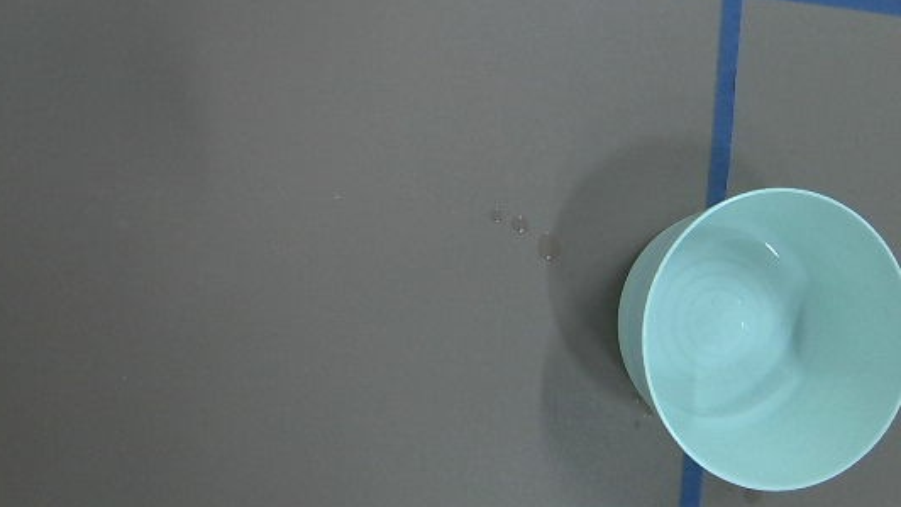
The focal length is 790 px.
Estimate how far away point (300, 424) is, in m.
0.33
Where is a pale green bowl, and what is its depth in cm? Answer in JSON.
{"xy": [759, 307], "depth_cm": 35.8}
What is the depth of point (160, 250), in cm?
32.8
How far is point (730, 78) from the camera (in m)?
0.36
